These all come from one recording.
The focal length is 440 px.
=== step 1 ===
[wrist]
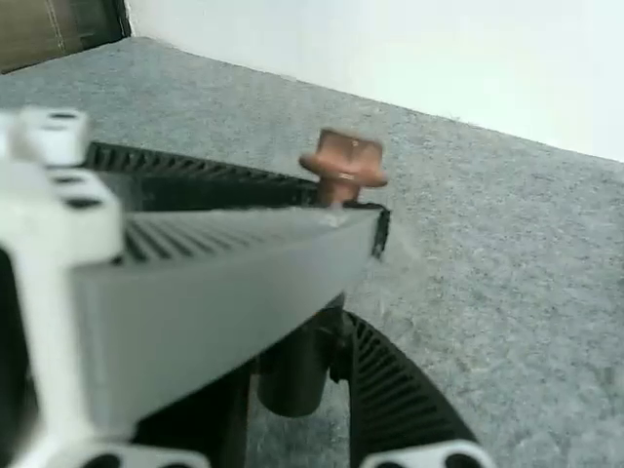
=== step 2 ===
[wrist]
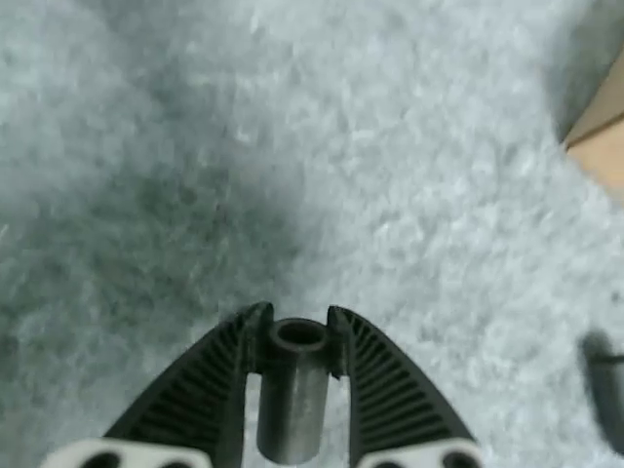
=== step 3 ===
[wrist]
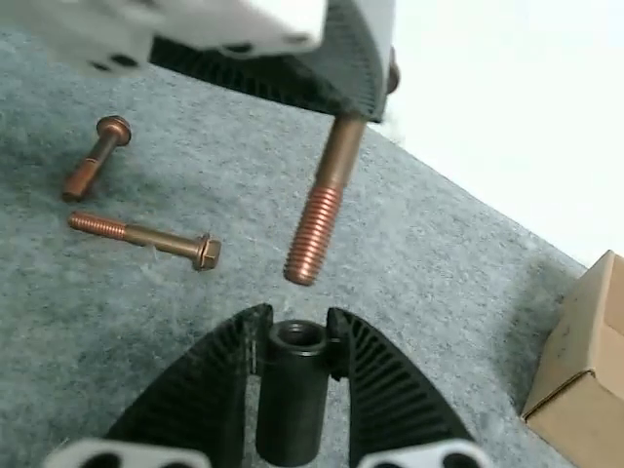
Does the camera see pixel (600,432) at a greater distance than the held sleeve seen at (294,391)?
Yes.

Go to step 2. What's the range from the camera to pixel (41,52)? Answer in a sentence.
The distance between the lens and pixel (41,52) is 15.3cm.

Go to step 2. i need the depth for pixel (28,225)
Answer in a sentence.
In camera coordinates, pixel (28,225) has a depth of 14.2cm.

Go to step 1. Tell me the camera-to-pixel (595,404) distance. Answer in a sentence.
Pixel (595,404) sits 20.6cm from the camera.

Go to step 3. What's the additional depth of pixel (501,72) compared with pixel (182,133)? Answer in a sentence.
Pixel (501,72) is farther from the camera than pixel (182,133) by 5.8cm.

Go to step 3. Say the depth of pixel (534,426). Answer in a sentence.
Pixel (534,426) has a depth from the camera of 23.0cm.

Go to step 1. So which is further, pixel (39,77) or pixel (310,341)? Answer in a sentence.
Measured from the camera, the farther of pixel (39,77) and pixel (310,341) is pixel (39,77).

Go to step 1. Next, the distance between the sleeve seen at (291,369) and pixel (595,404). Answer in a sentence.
The distance separating the sleeve seen at (291,369) and pixel (595,404) is roughly 16.8cm.

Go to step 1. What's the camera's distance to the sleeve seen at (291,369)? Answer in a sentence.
The sleeve seen at (291,369) sits 11.7cm from the camera.

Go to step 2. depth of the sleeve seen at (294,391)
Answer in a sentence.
Relative to the camera, the sleeve seen at (294,391) sits at a depth of 11.4cm.

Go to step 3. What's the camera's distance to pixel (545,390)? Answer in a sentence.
The z-distance from the camera to pixel (545,390) is 22.7cm.

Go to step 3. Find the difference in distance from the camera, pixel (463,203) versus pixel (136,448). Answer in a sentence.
The depth gap between pixel (136,448) and the farther pixel (463,203) is 33.1cm.

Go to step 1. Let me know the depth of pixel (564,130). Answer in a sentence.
Measured from the camera, pixel (564,130) is 39.7cm away.

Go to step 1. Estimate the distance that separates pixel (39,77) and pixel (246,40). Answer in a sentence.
Going straight from pixel (39,77) to pixel (246,40) covers 26.1cm.

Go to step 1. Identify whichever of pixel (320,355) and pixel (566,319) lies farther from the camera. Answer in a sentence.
Looking at pixel (320,355) and pixel (566,319), the one further back is pixel (566,319).

